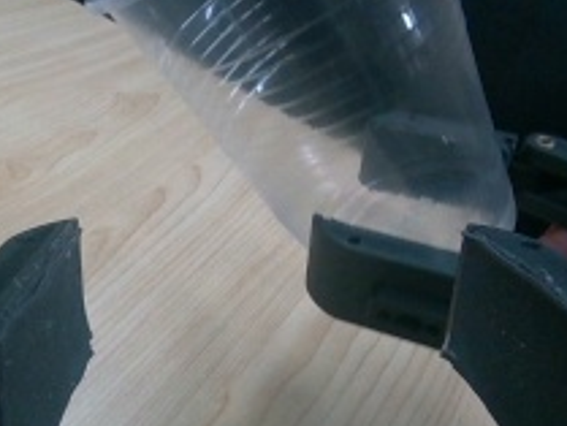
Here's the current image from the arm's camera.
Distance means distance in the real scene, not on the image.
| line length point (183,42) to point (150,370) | 15.2 centimetres. |
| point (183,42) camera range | 10.8 centimetres. |
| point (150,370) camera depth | 22.3 centimetres. |
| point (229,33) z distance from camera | 10.7 centimetres. |
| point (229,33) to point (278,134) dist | 2.3 centimetres. |
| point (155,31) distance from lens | 10.8 centimetres. |
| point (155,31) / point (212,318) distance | 16.7 centimetres. |
